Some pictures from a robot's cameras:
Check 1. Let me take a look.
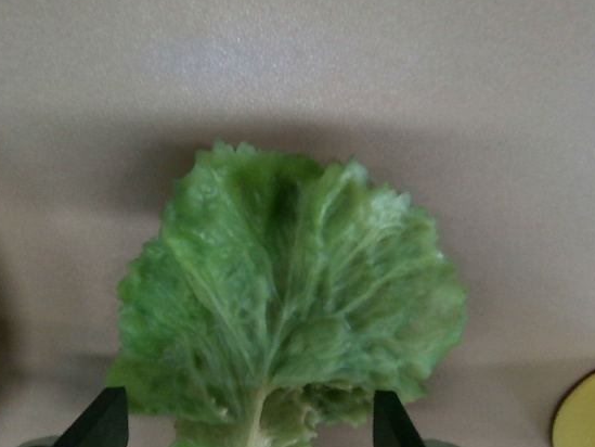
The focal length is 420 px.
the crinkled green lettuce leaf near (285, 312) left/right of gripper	right
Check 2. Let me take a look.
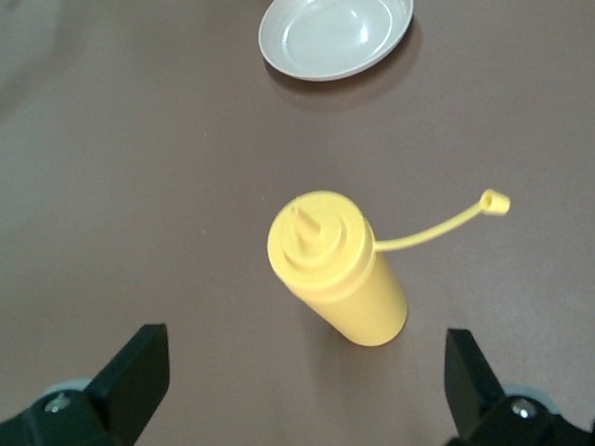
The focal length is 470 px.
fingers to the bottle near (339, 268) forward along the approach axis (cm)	9.6
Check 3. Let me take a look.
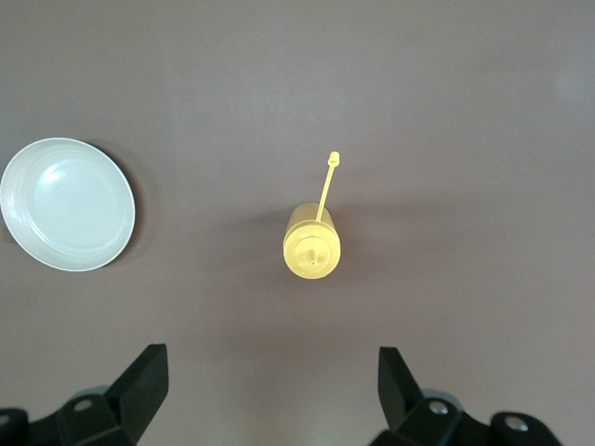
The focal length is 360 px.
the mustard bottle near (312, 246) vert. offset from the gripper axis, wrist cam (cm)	1.2 up
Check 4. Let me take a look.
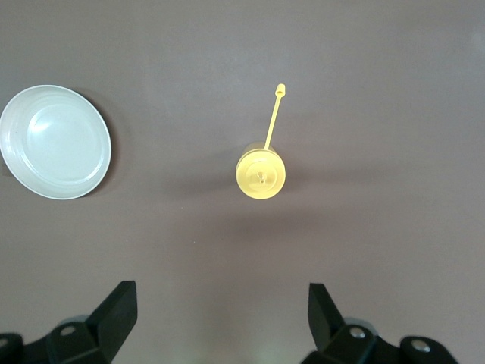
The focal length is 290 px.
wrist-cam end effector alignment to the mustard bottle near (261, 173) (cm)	3.4 right; 4.9 up
